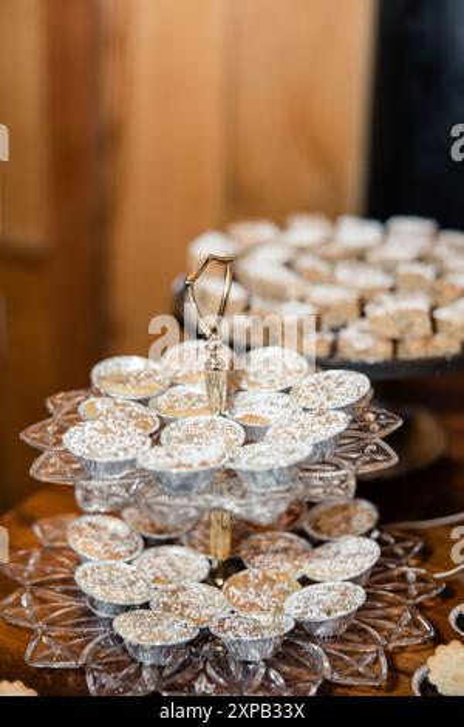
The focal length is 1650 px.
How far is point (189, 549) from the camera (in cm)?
137.3
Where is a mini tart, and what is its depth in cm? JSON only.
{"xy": [183, 457], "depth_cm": 120.9}
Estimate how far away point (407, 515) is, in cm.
152.6
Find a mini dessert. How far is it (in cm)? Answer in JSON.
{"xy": [184, 464], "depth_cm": 120.2}
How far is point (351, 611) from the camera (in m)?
1.265
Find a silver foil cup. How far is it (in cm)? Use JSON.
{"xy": [183, 478], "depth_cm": 119.8}
